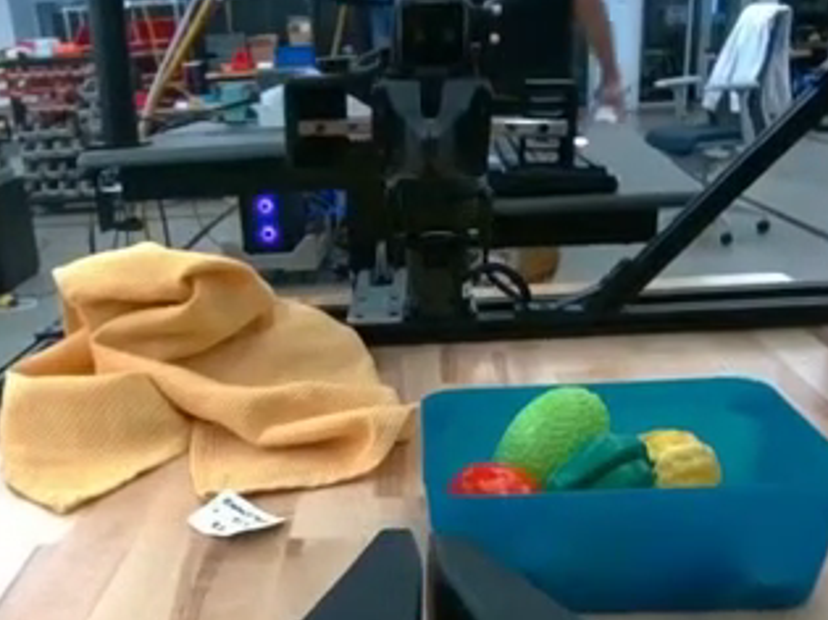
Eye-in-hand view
If a spotlight sweeping sideways lit the green bumpy toy fruit near <561, 421> first and then the white tag near <227, 516>, which way was it moving, right or left?
left
Turn this photo 90° to the right: does the green bumpy toy fruit near <561, 421> end up below or above the white tag near <227, 516>?
below
Moving your eyes upward from the bottom of the picture, which do you hit first: the green bumpy toy fruit near <561, 421> or the white tag near <227, 516>?
the white tag
